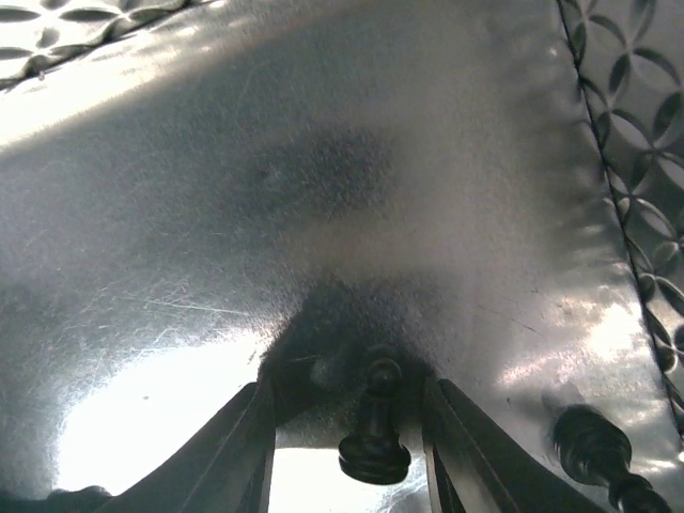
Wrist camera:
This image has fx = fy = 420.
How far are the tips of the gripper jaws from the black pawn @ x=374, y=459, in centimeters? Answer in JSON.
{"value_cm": 1.3}
